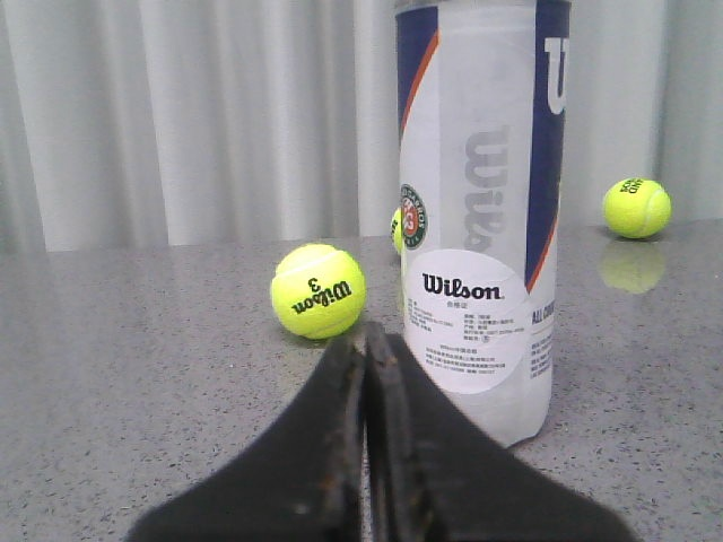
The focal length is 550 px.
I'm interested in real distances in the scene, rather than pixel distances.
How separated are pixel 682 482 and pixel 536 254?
0.395 ft

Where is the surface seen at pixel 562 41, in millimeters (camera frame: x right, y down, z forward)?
(80, -82, 223)

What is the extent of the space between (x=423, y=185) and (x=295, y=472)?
0.186 m

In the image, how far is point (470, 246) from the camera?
23.9 cm

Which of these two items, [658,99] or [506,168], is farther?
[658,99]

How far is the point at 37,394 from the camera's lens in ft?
1.128

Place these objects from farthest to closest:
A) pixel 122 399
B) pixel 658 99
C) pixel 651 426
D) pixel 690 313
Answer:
1. pixel 658 99
2. pixel 690 313
3. pixel 122 399
4. pixel 651 426

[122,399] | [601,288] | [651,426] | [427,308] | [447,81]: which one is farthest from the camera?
[601,288]

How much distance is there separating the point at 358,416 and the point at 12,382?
1.150 ft

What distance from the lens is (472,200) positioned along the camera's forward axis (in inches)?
9.18

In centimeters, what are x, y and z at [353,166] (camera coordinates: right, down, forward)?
(-1.1, -9.5, 66.4)

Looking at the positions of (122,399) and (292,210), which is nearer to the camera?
(122,399)

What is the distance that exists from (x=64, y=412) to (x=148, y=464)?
0.277 ft

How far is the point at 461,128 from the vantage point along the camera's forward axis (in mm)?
227

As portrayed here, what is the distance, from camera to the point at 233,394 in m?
0.334

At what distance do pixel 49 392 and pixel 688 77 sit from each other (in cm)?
72.5

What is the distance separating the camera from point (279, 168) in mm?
652

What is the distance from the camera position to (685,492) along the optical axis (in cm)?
24.0

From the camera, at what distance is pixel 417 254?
10.04 inches

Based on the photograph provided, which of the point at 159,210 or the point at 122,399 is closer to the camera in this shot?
the point at 122,399

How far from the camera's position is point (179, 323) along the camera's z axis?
441mm

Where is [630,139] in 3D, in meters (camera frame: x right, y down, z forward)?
(0.319, -0.127, 0.664)

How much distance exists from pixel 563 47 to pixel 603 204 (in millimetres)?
442
